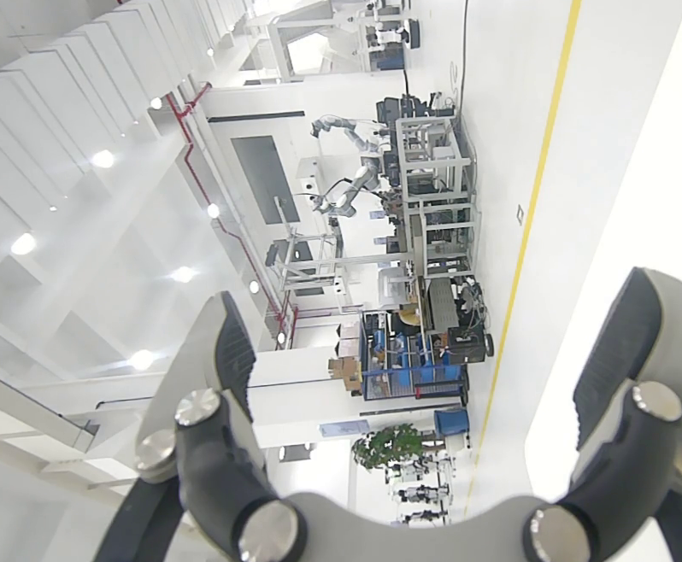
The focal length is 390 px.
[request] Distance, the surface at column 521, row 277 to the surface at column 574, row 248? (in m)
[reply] roughly 0.952 m
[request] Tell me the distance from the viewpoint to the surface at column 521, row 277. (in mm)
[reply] Depth: 2720 mm.
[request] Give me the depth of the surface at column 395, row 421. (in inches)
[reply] 239.6 in or so.
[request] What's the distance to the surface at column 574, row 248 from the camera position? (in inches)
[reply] It's roughly 70.6 in from the lens.
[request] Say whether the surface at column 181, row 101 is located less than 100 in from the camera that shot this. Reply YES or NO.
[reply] NO.
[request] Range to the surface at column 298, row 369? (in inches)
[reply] I'd say 266.7 in.
